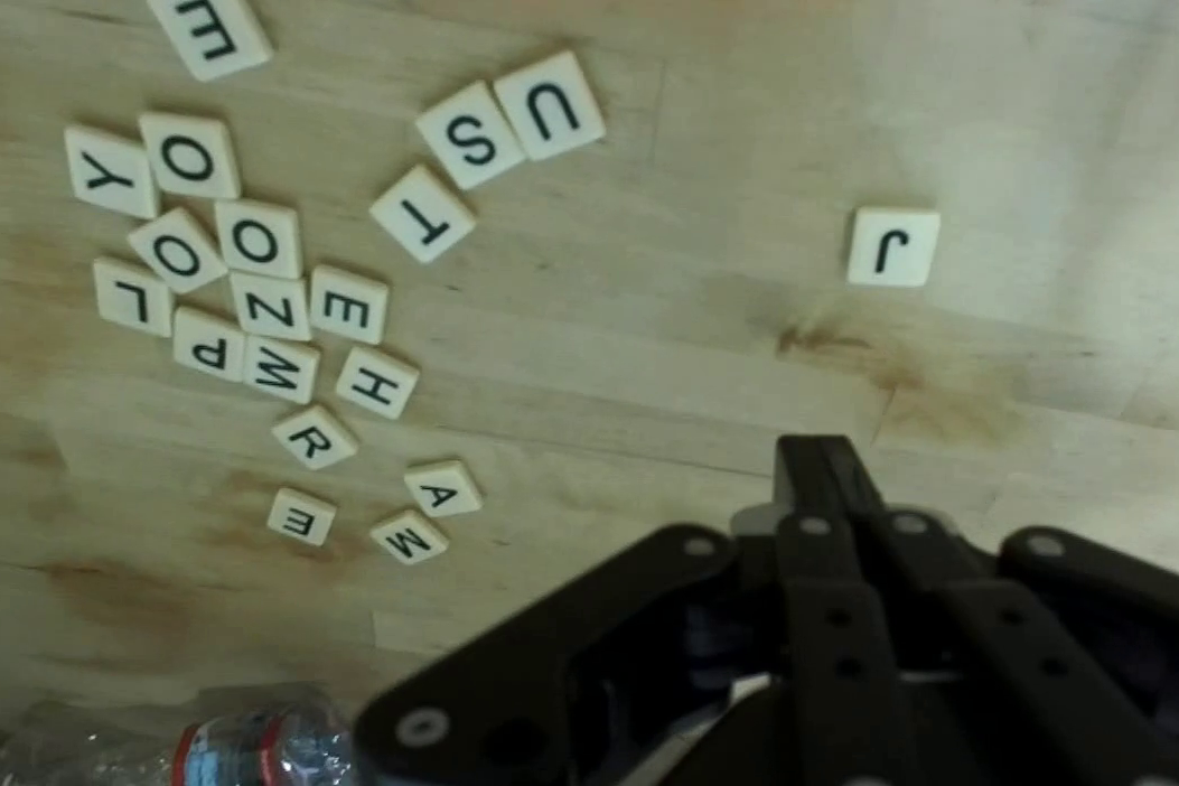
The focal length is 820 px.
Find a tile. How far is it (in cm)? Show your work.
Location: (548, 99)
Edge pixels: (531, 65), (569, 149)
Apparent span = sqrt((569 - 531)^2 + (149 - 65)^2) = 92 px
True span: about 1.9 cm
Distance = focal length * true span / apparent span = 820 * 1.9 / 92 = 16.9 cm
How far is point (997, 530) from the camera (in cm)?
25.2
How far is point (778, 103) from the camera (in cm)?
17.6
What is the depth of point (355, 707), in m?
0.344
